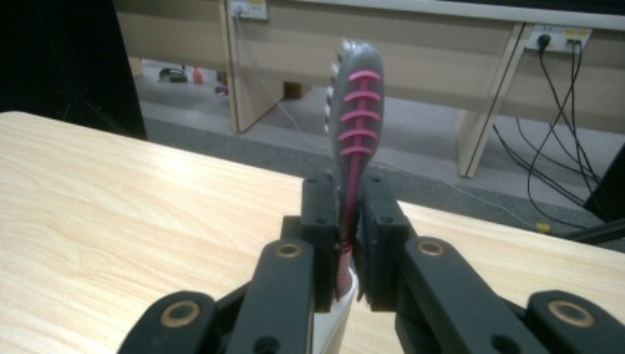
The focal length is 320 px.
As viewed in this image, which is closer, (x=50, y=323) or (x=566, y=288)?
(x=50, y=323)

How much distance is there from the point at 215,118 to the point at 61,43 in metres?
0.79

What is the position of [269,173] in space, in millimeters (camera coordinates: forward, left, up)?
(352, 47, 4)

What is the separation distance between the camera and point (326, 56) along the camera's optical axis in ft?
4.31

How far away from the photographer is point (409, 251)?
2.73 inches

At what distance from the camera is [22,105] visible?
1121 mm

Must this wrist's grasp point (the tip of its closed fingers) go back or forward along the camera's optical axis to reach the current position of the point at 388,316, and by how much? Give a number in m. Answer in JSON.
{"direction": "forward", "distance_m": 0.110}

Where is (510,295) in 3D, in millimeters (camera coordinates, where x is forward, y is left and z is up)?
(241, -150, -90)

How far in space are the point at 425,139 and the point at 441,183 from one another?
390mm

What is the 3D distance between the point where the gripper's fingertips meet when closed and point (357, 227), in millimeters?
23

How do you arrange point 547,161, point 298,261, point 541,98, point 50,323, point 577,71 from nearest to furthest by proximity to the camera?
point 298,261
point 50,323
point 577,71
point 541,98
point 547,161

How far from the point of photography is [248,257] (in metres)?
0.26

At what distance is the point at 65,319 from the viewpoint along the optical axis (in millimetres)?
211

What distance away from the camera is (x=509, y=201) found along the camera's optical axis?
4.402 feet

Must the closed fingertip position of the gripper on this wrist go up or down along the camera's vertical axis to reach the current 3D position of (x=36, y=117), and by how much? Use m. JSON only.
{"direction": "up", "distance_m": 0.089}

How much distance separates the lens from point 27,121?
0.43m

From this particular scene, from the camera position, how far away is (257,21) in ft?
4.38

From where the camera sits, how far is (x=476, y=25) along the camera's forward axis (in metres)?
1.10

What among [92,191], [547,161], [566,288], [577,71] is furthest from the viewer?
[547,161]

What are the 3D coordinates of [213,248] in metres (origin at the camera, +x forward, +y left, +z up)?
(0.264, 0.082, -0.059)

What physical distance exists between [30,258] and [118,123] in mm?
1217

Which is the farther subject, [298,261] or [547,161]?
[547,161]

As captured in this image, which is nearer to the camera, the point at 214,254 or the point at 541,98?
the point at 214,254

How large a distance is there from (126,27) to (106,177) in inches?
62.29

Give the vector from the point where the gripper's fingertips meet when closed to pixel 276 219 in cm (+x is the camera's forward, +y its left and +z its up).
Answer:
(18.2, 4.2, -3.2)

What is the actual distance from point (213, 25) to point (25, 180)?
128.0cm

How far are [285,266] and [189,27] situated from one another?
1642 mm
